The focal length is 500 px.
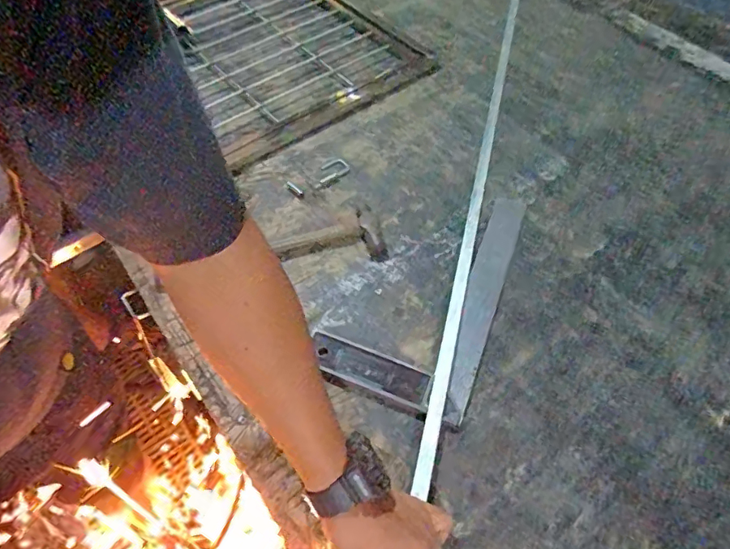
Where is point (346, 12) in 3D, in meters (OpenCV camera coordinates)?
(-0.035, -0.501, 0.966)

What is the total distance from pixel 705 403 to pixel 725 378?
4.5 cm

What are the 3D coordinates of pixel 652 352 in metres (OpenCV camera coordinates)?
(0.335, 0.090, 0.589)

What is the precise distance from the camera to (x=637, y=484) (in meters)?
0.50

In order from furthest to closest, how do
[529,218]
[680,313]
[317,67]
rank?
[317,67] > [529,218] > [680,313]

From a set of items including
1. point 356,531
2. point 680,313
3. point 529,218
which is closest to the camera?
point 356,531

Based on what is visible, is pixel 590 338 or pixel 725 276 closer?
pixel 590 338

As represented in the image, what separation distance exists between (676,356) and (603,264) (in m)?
0.14

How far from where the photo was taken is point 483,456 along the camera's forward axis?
511 mm

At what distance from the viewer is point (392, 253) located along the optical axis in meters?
0.65

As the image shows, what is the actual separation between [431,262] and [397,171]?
16.2 cm

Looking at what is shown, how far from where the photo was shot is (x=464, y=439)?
51.9 centimetres

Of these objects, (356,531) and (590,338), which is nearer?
(356,531)

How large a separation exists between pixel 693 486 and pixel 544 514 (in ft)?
0.51

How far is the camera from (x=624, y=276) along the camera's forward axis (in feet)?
2.13

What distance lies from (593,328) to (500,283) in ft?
0.40

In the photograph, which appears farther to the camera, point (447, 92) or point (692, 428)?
point (447, 92)

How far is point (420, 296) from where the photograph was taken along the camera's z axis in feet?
2.03

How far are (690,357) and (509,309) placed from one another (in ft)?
0.69

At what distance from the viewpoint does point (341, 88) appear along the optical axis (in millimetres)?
862

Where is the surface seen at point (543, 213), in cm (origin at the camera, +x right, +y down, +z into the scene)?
(24.9, -8.4, 70.3)

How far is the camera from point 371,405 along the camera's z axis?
54.0 centimetres

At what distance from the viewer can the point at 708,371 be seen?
0.57m
